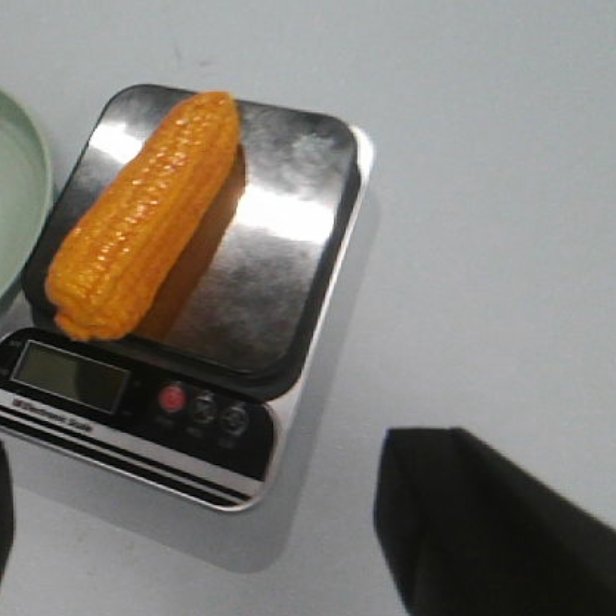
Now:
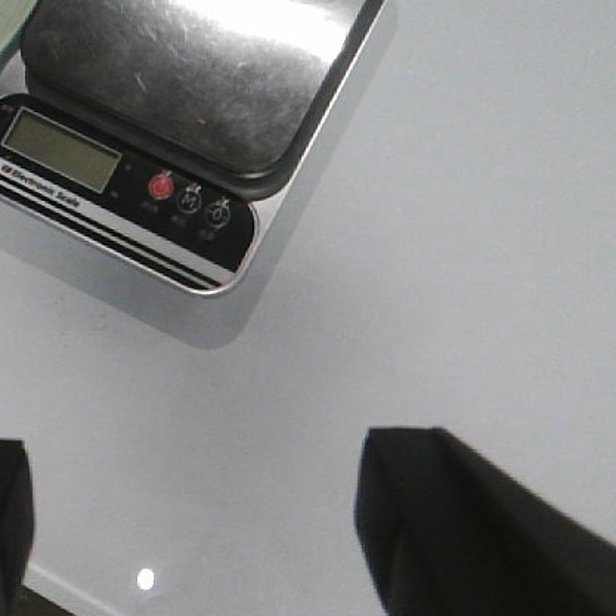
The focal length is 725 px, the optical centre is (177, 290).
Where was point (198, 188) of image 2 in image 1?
[210, 395]
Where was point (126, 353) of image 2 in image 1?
[158, 586]
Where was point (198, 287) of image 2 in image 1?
[227, 503]
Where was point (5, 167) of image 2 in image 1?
[15, 401]
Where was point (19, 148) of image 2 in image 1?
[29, 380]
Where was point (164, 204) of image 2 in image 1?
[178, 417]
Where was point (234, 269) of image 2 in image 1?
[261, 478]
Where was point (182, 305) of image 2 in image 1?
[213, 525]
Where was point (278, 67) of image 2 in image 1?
[268, 266]
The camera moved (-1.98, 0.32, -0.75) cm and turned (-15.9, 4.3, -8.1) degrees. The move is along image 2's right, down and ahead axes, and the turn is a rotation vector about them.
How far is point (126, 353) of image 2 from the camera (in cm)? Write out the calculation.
Same point in image 1: (158, 586)
Lens distortion: small
With the camera's turn undone = (158, 586) rotated by (15.9, -4.3, 8.1) degrees = (81, 363)
Shift in x = 81 − 126 = -45 px
Pixels from centre = 81 − 177 = -96 px
Depth = (focal length × move right − pixels from centre × move ahead) / shift = (725 × (-1.98) − (-96) × (-0.75)) / (-45) = (-1435.5 − 72) / (-45) = -1507.5 / (-45) = 33.5 cm
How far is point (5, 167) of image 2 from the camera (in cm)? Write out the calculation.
Same point in image 1: (15, 401)
Lens distortion: small
With the camera's turn undone = (15, 401) rotated by (15.9, -4.3, 8.1) degrees = (-43, 171)
Shift in x = -43 − 5 = -48 px
Pixels from centre = -43 − 177 = -220 px
Depth = (focal length × move right − pixels from centre × move ahead) / shift = (725 × (-1.98) − (-220) × (-0.75)) / (-48) = (-1435.5 − 165) / (-48) = -1600.5 / (-48) = 33.3 cm
